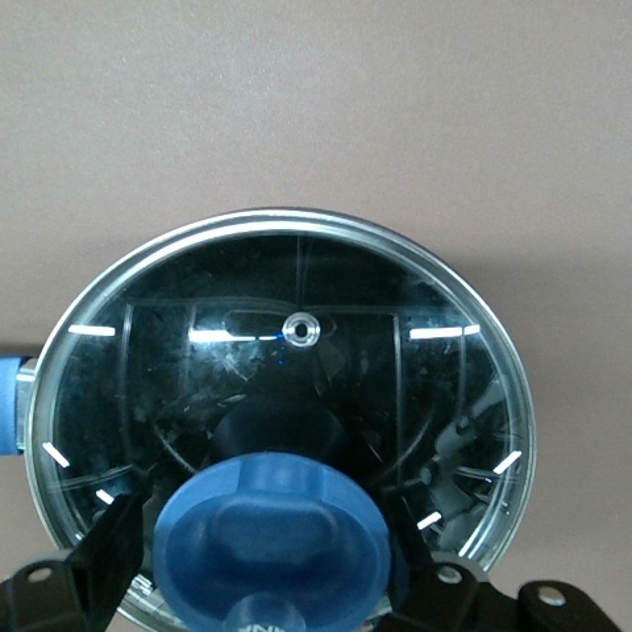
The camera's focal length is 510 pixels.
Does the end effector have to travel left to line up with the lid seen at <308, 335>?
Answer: no
